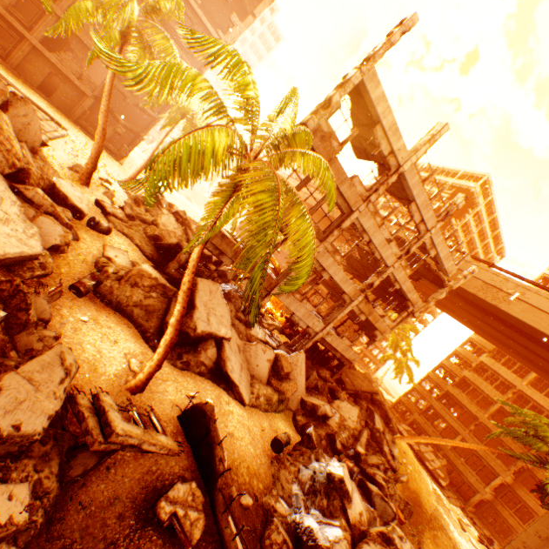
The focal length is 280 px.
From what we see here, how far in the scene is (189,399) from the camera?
344 inches

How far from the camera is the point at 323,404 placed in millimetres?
15058

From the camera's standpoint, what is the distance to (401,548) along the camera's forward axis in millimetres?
8585

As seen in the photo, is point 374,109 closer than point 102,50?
No

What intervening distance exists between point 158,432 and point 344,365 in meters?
16.5

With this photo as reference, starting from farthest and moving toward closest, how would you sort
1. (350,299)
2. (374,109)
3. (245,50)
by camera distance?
(245,50)
(350,299)
(374,109)

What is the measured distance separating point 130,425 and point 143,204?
1746cm

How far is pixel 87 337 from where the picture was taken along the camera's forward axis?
7986 millimetres

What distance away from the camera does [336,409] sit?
16.0 meters

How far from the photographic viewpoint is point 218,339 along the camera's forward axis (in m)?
11.2

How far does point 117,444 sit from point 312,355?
16.2 meters

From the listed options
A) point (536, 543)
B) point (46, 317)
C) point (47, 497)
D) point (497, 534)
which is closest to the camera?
point (47, 497)

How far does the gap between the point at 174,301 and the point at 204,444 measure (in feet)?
18.6

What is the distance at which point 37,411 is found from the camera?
473 cm

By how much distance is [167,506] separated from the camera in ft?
19.1

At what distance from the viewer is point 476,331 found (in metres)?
34.3

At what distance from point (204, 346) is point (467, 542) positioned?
31.4 metres

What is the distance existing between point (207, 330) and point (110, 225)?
6.66 m

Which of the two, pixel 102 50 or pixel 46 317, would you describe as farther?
pixel 46 317

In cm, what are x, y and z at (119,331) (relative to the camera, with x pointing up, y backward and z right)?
(-191, -936, -521)

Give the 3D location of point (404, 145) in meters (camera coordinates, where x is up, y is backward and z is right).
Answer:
(6.27, -13.57, 6.32)

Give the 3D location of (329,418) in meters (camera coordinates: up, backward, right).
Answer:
(-7.81, -15.04, 2.96)

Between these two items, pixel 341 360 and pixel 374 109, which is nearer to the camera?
pixel 374 109
